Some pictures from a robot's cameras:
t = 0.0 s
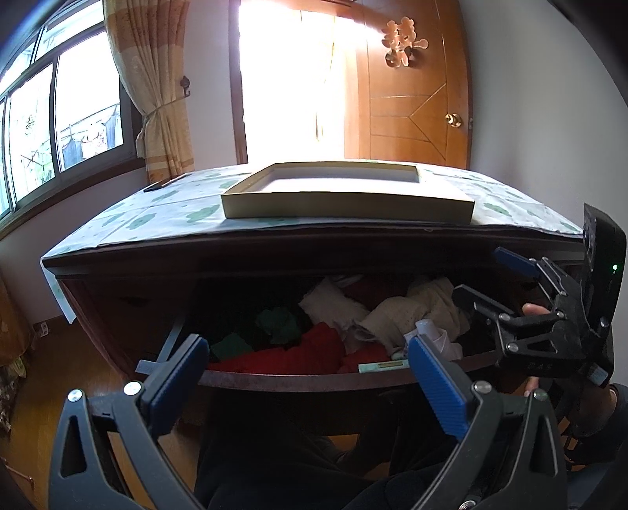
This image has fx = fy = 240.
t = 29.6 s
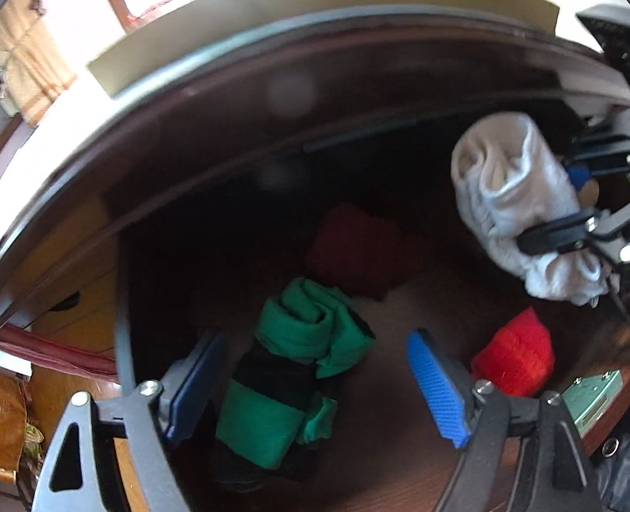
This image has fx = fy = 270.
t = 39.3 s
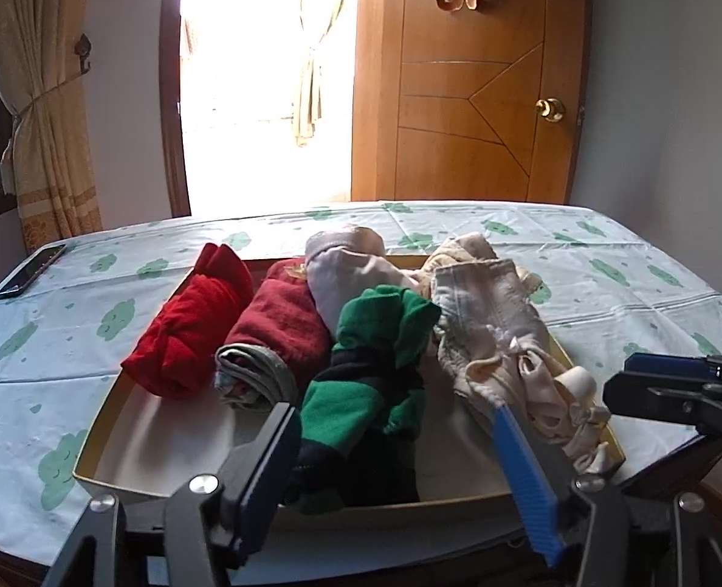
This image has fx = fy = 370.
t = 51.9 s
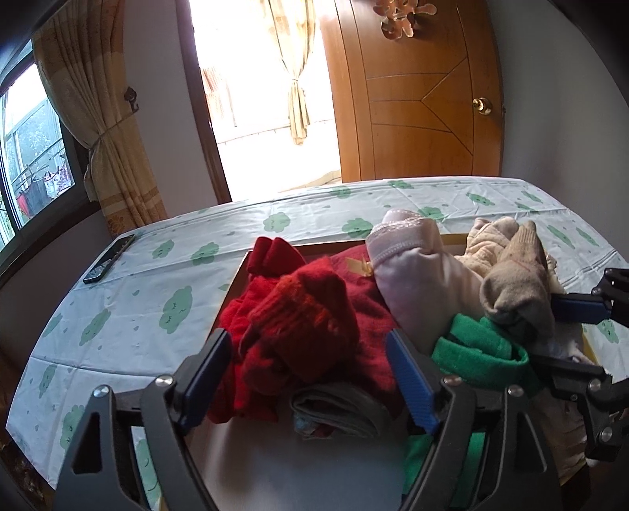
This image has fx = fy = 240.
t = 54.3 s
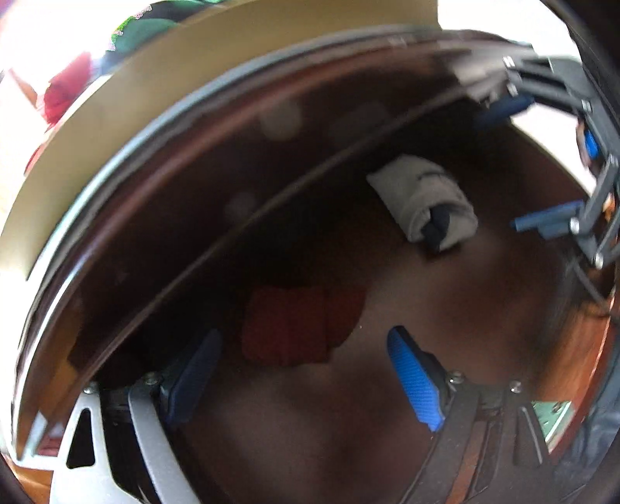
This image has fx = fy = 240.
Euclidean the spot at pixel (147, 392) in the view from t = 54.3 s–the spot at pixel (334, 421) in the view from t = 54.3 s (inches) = 4.9
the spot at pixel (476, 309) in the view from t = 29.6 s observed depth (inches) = 6.7
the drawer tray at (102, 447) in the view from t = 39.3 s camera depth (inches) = 7.1
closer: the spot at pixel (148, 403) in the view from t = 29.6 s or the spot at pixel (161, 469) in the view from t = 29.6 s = spot at pixel (161, 469) in the view from t = 29.6 s
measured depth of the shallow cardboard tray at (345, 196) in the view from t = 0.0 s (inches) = 9.2
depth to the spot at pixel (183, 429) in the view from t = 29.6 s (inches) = 2.5
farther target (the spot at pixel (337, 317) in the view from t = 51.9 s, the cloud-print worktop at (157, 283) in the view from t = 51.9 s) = cloud-print worktop at (157, 283) in the view from t = 51.9 s
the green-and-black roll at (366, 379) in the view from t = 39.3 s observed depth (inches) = 7.0
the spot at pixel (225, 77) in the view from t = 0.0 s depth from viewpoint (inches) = 34.5
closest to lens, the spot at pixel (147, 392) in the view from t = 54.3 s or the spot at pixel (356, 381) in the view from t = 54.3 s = spot at pixel (147, 392) in the view from t = 54.3 s
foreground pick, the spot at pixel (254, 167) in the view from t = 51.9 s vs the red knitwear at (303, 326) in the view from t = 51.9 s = red knitwear at (303, 326) in the view from t = 51.9 s
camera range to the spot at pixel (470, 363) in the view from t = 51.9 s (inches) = 3.6
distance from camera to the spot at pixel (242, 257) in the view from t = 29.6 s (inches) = 8.9
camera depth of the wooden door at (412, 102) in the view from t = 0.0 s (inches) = 34.1
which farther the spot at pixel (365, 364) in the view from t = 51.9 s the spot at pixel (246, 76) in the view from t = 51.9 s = spot at pixel (246, 76) in the view from t = 51.9 s
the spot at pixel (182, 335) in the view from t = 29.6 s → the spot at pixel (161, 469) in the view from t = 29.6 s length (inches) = 6.9
